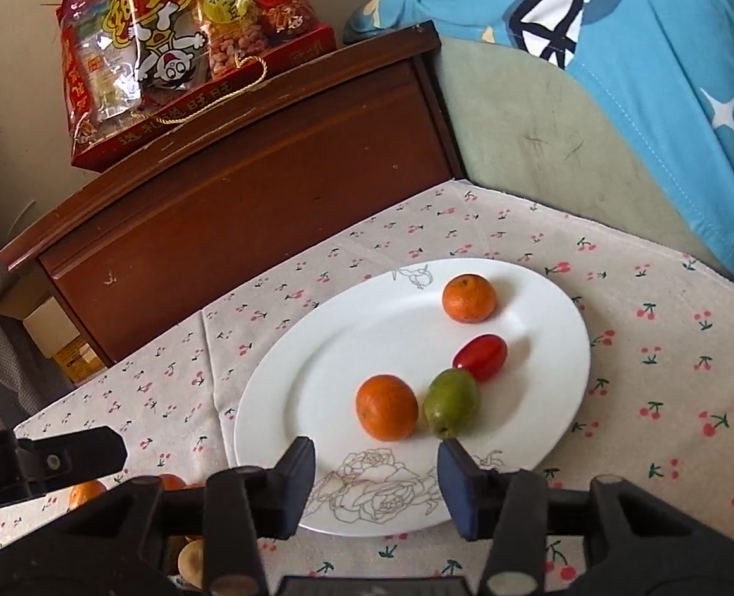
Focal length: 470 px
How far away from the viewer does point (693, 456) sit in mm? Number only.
152
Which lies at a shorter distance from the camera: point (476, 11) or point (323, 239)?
point (476, 11)
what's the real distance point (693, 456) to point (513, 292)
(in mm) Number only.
147
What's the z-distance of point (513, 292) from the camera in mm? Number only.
274
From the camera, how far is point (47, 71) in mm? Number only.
631
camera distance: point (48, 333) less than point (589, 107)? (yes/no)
no
